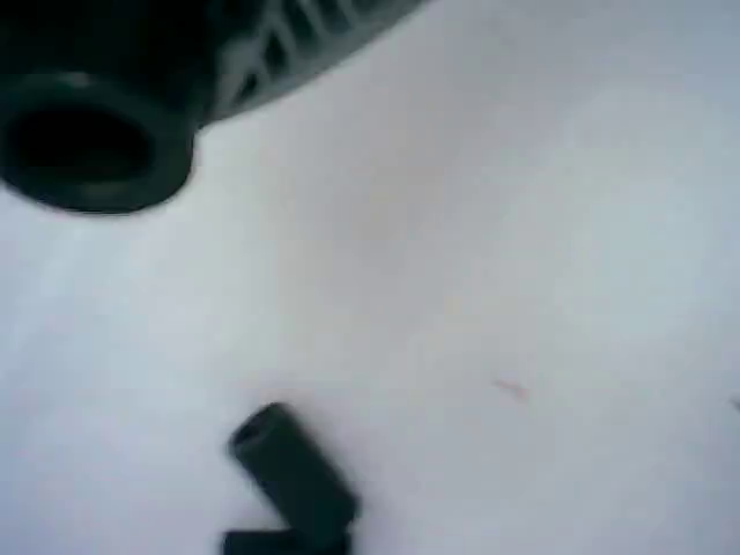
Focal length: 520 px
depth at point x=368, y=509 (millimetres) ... 241
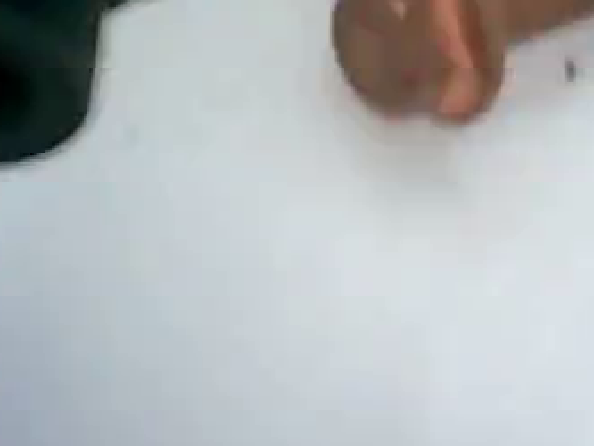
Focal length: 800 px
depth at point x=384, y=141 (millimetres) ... 187
